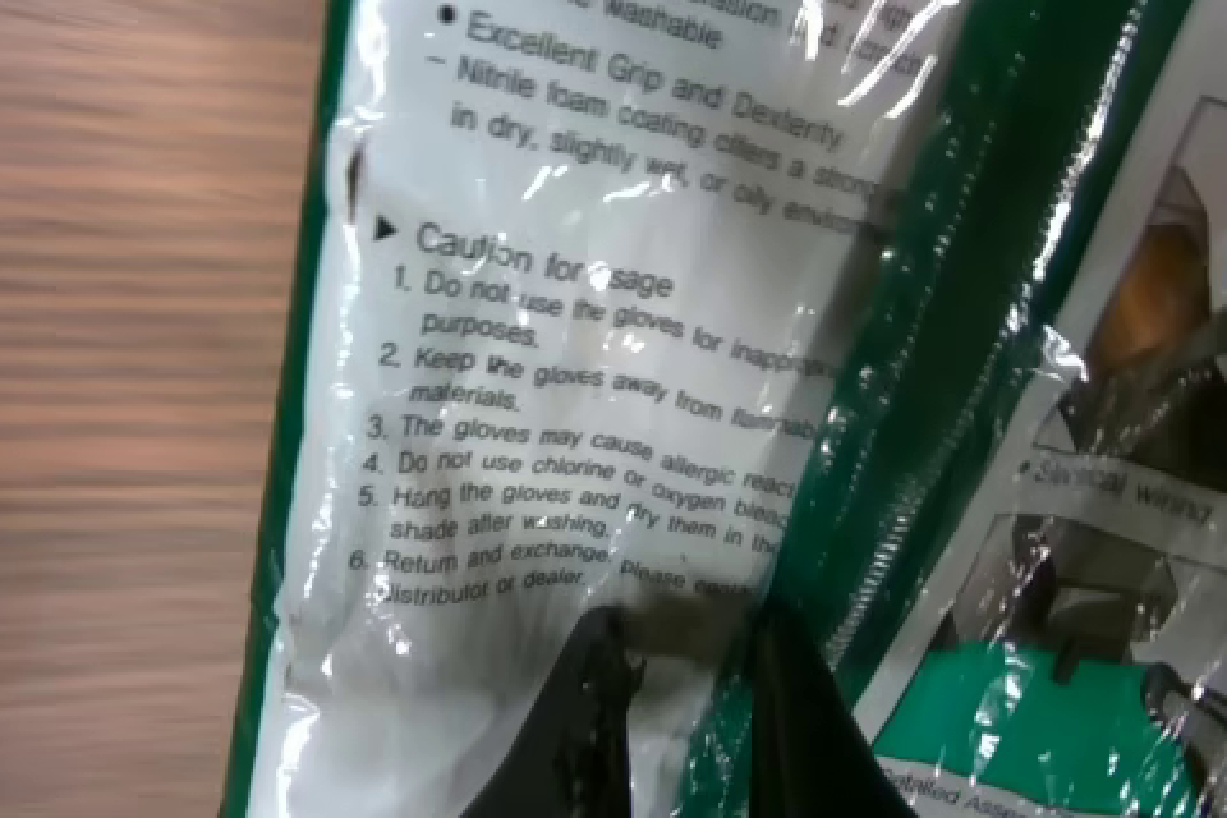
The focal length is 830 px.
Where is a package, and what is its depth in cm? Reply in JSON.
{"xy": [635, 75], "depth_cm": 8.2}
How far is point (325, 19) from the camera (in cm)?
7.7
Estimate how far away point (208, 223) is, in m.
0.081
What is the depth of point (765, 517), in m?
0.099
